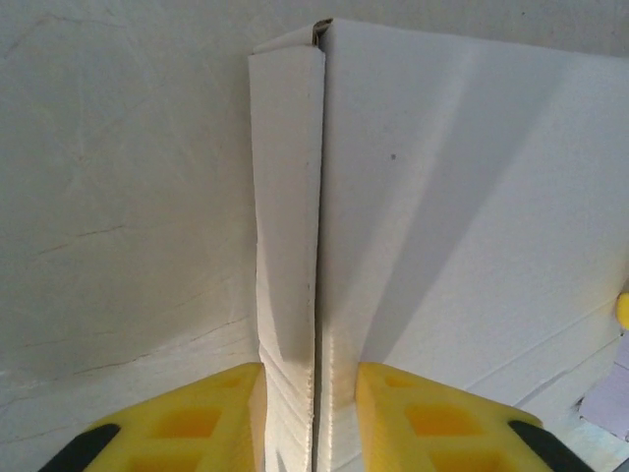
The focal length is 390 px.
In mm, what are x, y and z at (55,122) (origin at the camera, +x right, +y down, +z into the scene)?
(-49, -22, 75)

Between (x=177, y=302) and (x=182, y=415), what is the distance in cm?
3.4

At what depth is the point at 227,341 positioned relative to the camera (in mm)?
110

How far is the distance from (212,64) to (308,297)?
5.7 centimetres

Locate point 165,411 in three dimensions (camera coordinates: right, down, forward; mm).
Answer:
(-26, 31, 69)

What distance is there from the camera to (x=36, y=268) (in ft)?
0.26

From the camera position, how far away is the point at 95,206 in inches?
3.25

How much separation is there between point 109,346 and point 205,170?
0.159 feet

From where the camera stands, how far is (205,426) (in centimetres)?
7.0

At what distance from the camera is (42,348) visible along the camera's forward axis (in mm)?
85

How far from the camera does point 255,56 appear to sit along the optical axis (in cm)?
8.6

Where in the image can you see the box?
[443, 197]

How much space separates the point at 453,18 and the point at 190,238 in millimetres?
105

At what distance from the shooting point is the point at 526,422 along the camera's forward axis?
0.207 feet

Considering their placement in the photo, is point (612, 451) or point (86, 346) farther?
point (612, 451)

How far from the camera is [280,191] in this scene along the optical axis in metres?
0.09

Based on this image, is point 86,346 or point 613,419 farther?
point 613,419

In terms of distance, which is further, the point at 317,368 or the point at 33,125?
the point at 317,368
